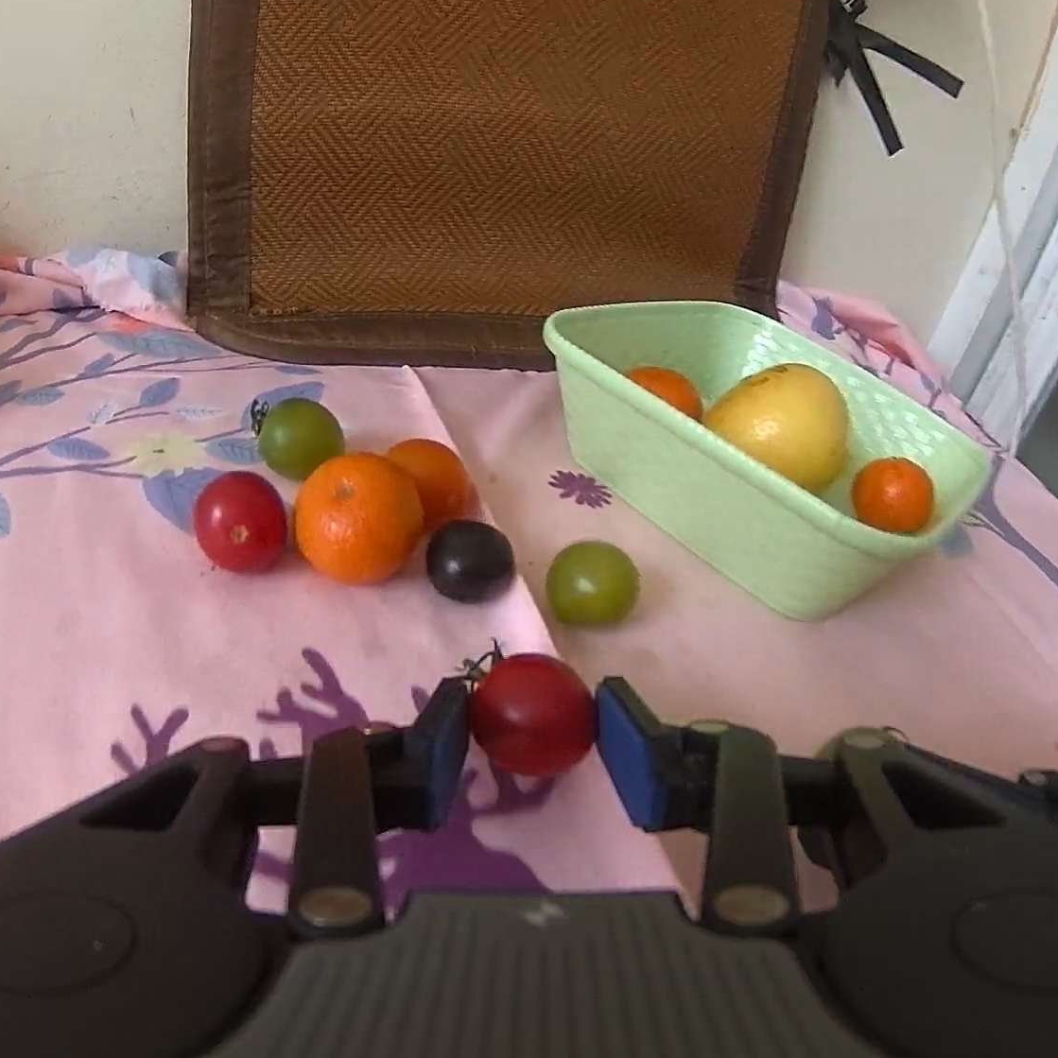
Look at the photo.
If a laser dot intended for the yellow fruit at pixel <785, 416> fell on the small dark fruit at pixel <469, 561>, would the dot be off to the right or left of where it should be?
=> left
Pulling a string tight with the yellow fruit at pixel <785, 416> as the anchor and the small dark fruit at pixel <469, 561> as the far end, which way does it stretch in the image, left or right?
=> left
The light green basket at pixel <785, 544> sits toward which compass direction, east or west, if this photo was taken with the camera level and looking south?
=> west
